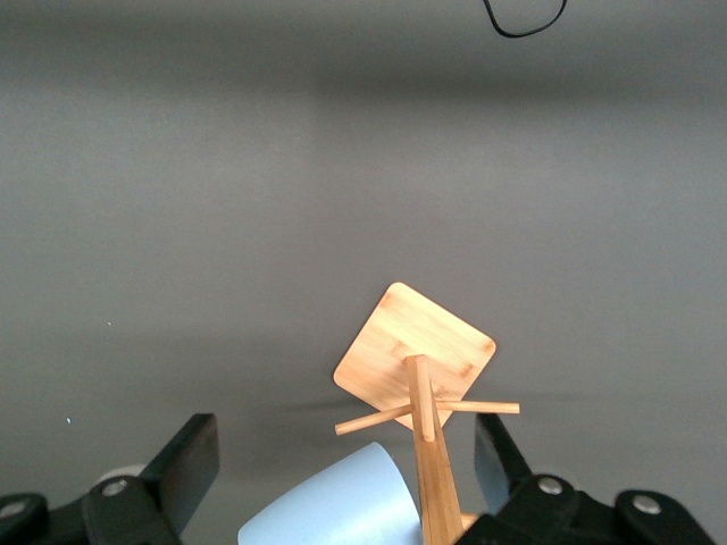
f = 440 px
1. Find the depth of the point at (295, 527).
about 10.7 inches
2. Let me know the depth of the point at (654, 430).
about 23.0 inches
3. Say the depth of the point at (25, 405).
about 24.1 inches
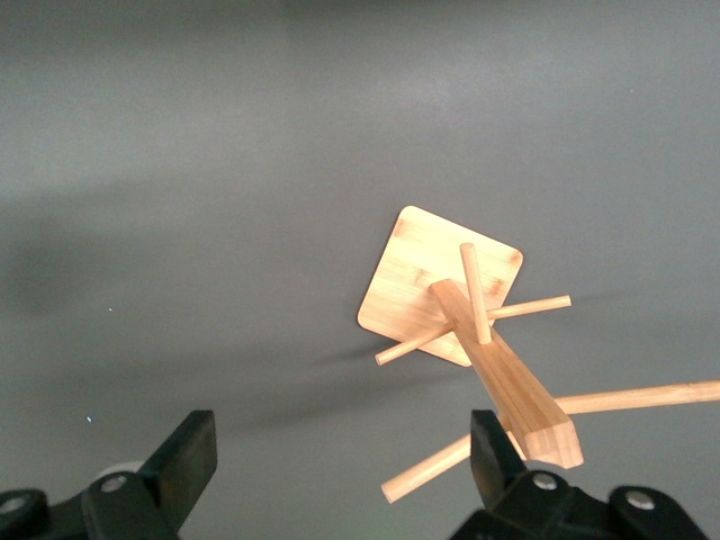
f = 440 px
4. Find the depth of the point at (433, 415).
about 22.6 inches
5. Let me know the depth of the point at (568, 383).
about 22.3 inches
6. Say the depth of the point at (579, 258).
about 21.1 inches
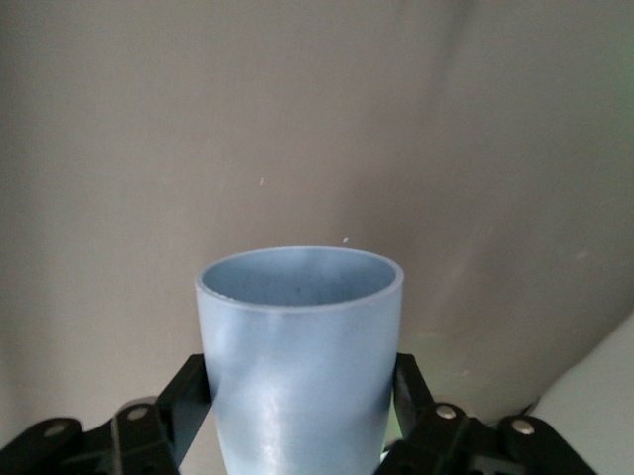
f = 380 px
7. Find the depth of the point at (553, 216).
about 22.5 inches
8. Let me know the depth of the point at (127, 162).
about 19.7 inches
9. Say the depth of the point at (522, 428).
about 3.9 inches
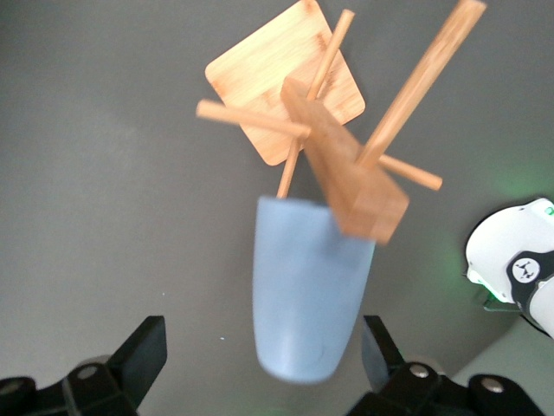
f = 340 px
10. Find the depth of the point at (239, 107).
about 17.4 inches
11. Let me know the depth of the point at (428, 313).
about 26.6 inches
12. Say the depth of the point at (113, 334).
about 25.2 inches
